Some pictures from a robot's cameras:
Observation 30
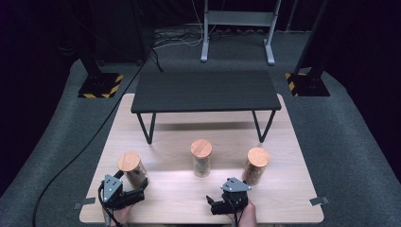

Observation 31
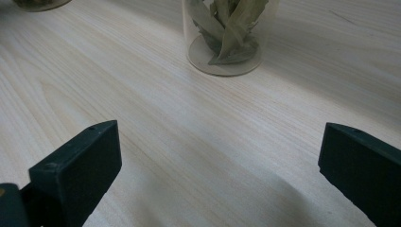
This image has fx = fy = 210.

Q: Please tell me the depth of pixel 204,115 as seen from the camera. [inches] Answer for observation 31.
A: In camera coordinates, pixel 204,115 has a depth of 5.4 inches.
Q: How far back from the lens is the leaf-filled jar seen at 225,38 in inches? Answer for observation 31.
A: The leaf-filled jar seen at 225,38 is at a depth of 5.6 inches.
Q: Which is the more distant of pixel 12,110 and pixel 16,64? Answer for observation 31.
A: Of pixel 12,110 and pixel 16,64, the more remote from the camera is pixel 16,64.
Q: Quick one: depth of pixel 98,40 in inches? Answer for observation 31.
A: Pixel 98,40 lies at roughly 7.5 inches from the camera.
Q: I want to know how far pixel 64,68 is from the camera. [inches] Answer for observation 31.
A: From the look of it, pixel 64,68 is 6.6 inches from the camera.
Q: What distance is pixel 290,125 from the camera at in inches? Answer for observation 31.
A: The camera is separated from pixel 290,125 by 5.2 inches.
